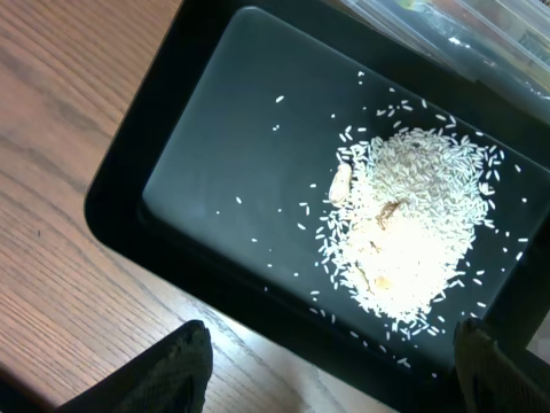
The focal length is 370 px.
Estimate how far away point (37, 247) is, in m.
0.268
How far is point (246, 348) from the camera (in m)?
0.264
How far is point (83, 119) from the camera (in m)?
0.260
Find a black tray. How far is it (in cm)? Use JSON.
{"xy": [164, 213], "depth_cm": 25.9}
